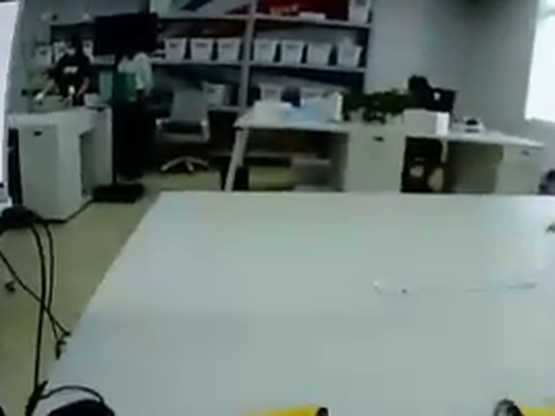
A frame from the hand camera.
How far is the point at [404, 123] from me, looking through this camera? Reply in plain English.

The point at [404, 123] lies at roughly 3.248 m from the camera.

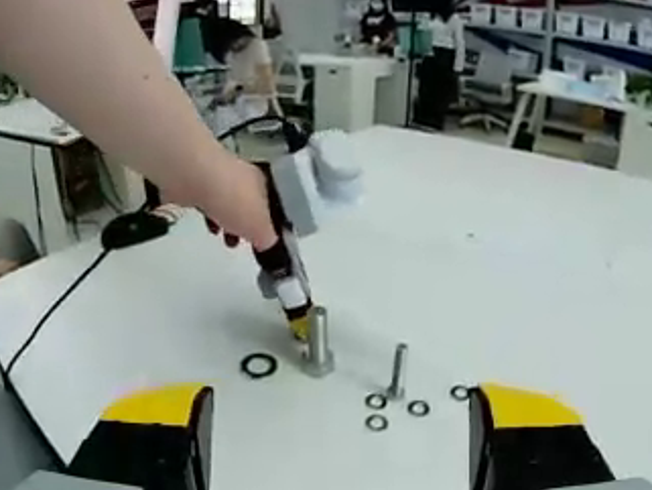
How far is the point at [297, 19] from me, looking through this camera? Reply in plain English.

The point at [297, 19] lies at roughly 5.793 m from the camera.

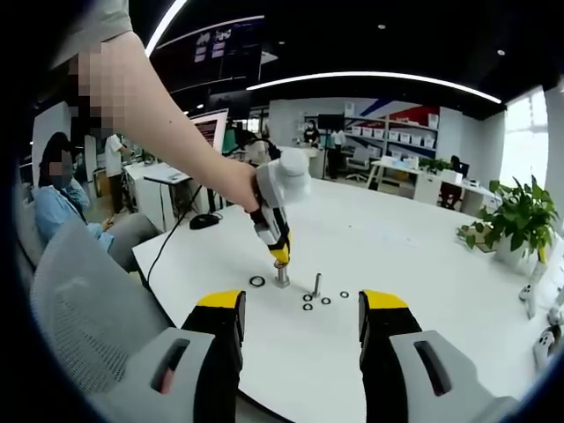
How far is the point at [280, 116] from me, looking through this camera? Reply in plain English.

The point at [280, 116] lies at roughly 5.884 m from the camera.

